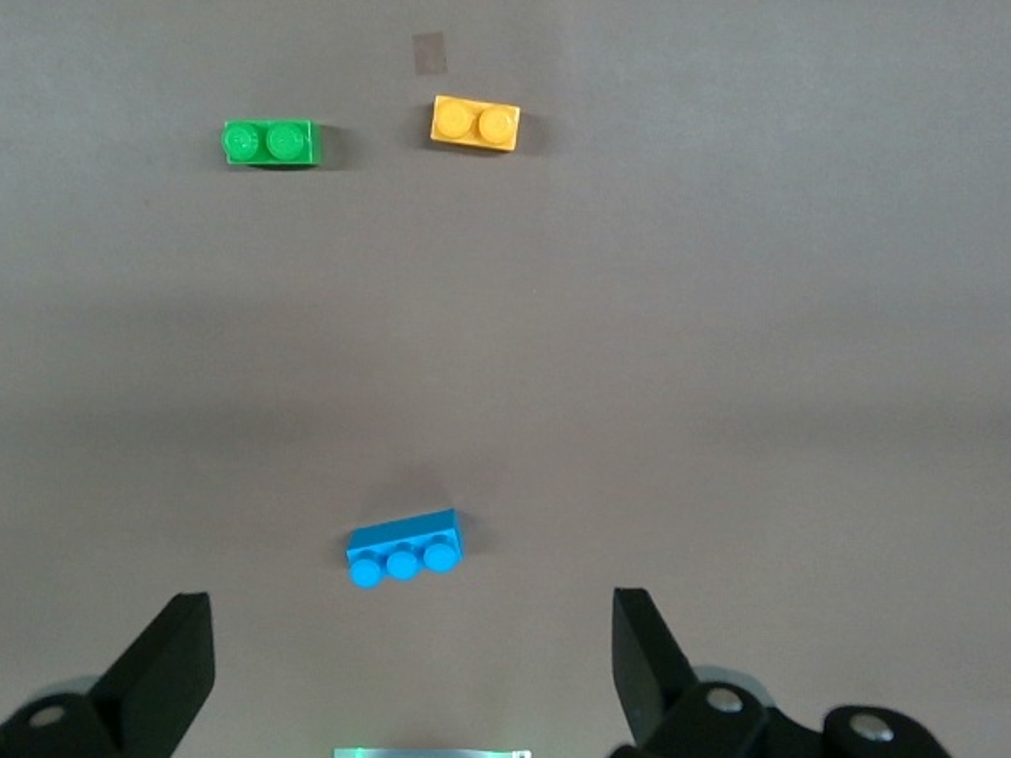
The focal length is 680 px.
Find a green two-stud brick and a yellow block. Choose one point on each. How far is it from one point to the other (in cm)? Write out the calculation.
Green two-stud brick: at (281, 143), depth ≈ 47.8 cm
Yellow block: at (462, 121), depth ≈ 48.0 cm
Gap across the image ≈ 13.0 cm
Depth gap = 48.0 - 47.8 = 0.2 cm
Distance = sqrt(gap across the image^2 + depth gap^2) = sqrt(13.0^2 + 0.2^2) = 13.0 cm
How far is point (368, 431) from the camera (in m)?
0.58
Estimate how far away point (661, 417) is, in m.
0.58
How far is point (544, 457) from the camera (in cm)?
59.1
